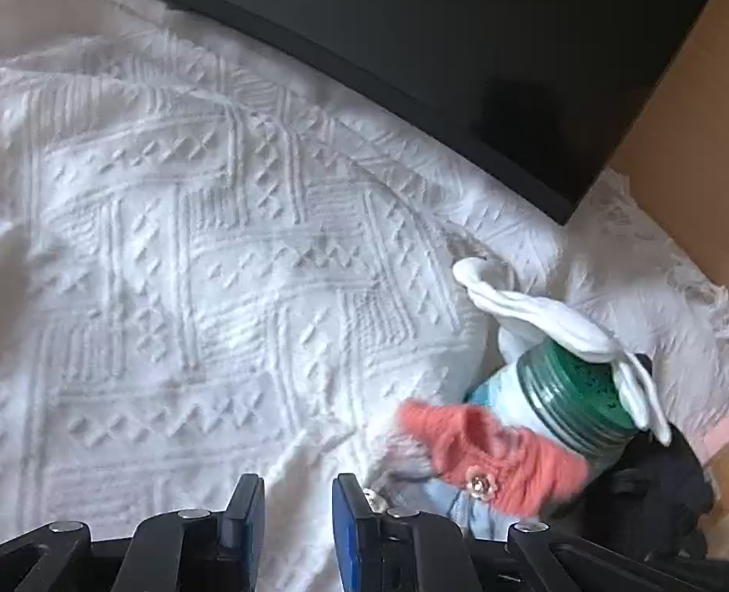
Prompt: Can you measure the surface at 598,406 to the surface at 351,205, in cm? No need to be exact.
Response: 18 cm

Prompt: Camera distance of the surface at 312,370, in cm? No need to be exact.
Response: 27 cm

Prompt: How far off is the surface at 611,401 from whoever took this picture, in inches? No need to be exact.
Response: 10 in

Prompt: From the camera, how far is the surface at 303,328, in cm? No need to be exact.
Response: 28 cm

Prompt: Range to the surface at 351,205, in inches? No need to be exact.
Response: 14 in

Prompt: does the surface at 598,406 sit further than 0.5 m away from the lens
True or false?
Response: false

